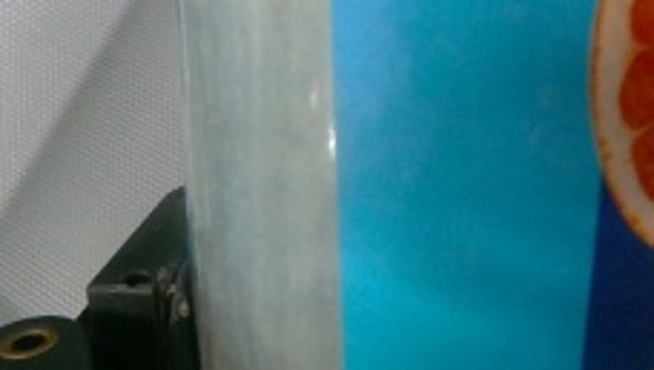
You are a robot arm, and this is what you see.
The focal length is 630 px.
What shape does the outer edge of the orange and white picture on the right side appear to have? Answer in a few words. curved, like a circle
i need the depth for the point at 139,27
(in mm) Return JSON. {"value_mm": 349}
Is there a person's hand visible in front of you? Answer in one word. No
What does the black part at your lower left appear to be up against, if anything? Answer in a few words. a pale item with blue printing
